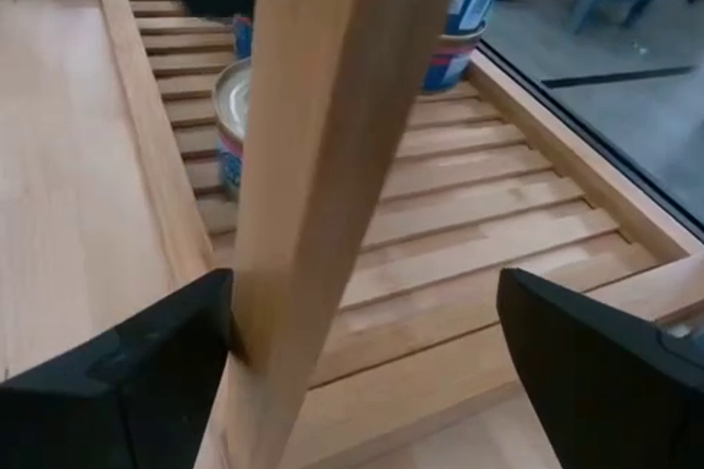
- the can at [479, 2] distance along gripper axis: 219 millimetres.
- vertical aim offset for the can at [479, 2], gripper frame: 80 millimetres up.
